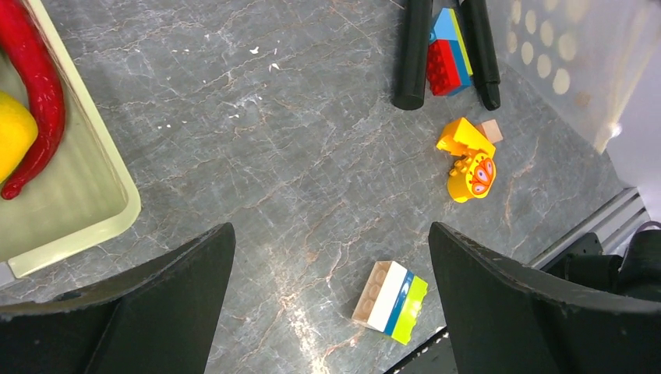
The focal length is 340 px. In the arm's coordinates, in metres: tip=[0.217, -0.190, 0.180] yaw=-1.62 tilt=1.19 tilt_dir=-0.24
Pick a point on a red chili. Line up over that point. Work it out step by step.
Red chili: pixel (21, 42)
Going straight down, the gripper lands at: (249, 255)
Error right in the picture ≈ -0.173 m
Error up in the picture ≈ 0.139 m
Picture right, in the arm's axes = (cos(yaw), sin(yaw)) = (cos(-1.62), sin(-1.62)) = (-0.049, -0.999)
Picture up, in the arm's axes = (-sin(yaw), cos(yaw)) = (0.999, -0.049)
Move = error right × picture right + error up × picture up = -0.173 × (-0.049, -0.999) + 0.139 × (0.999, -0.049) = (0.147, 0.166) m
Target = tip + move = (0.217, -0.190) + (0.147, 0.166) = (0.364, -0.024) m
Length of the move = √(0.147² + 0.166²) = 0.222 m
Lined up before the move (within 0.02 m)? 0.222 ≥ 0.02, so no
